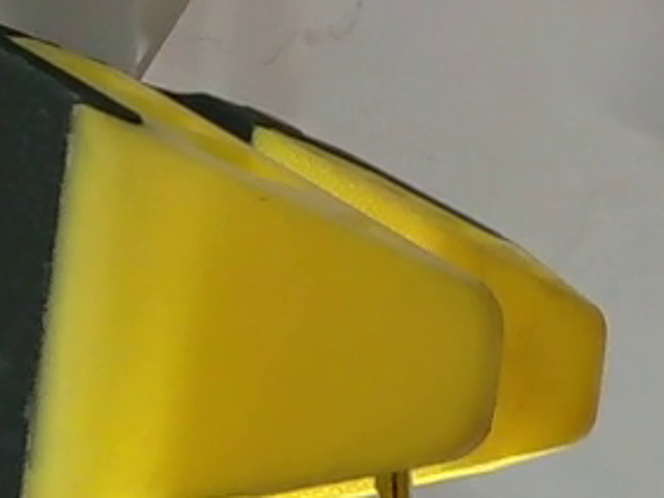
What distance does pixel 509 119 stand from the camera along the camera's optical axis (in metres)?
0.344

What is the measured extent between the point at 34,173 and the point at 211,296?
0.060 feet

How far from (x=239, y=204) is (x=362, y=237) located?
1.0 centimetres

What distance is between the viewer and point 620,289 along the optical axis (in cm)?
27.4

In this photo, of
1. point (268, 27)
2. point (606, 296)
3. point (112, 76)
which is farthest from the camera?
point (268, 27)

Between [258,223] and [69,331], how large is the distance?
1.7 centimetres

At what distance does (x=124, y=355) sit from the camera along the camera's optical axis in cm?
7.3

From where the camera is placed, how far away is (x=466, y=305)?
0.257 ft

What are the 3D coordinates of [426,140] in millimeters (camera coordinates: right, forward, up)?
(39, 378, 44)

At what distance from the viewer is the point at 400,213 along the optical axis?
0.115 m

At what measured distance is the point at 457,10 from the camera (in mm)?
397

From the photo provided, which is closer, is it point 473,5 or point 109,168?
point 109,168

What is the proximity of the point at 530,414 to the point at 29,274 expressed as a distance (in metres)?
0.055

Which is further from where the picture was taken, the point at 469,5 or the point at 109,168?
the point at 469,5

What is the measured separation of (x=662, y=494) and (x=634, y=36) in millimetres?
157

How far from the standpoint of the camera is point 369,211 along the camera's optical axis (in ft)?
0.381

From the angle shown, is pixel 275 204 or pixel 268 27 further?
pixel 268 27

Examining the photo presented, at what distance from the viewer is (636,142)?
292 mm

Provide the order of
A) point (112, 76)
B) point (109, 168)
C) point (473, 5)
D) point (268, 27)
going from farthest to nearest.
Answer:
1. point (268, 27)
2. point (473, 5)
3. point (112, 76)
4. point (109, 168)

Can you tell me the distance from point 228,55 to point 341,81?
0.446 feet

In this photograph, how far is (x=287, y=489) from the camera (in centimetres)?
7.5

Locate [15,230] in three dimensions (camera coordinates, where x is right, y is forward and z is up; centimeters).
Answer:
(-2.6, 7.8, 0.1)

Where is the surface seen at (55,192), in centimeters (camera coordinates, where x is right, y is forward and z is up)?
(-2.2, 7.6, 0.4)
